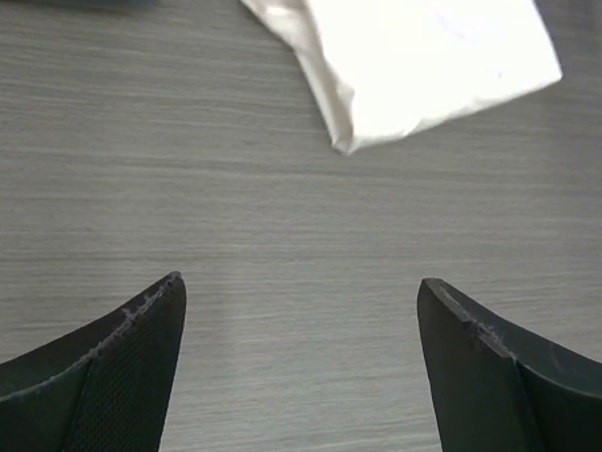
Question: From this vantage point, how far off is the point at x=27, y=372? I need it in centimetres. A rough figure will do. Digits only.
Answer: 8

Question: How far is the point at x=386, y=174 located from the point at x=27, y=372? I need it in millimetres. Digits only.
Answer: 352

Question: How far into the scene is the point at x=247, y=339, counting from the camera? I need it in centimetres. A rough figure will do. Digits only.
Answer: 36

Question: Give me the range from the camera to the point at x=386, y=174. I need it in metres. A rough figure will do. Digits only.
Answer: 0.41

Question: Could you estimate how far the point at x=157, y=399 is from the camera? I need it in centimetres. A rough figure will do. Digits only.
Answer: 12

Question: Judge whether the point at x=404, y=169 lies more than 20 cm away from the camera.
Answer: yes

